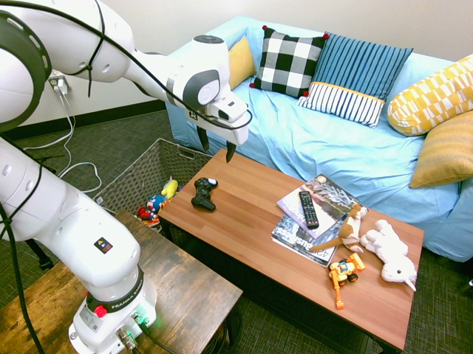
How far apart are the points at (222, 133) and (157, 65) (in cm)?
24.7
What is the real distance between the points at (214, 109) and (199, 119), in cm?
10.9
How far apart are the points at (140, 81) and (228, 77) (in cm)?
20.2
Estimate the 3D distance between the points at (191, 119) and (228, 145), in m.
0.135
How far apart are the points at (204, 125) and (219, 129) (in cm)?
5.5
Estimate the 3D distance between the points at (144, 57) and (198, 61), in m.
0.202
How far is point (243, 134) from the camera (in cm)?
79.5
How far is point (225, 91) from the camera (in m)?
0.745
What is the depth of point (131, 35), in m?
0.437
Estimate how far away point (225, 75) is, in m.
0.712
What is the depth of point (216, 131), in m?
0.840
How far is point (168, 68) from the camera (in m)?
0.660
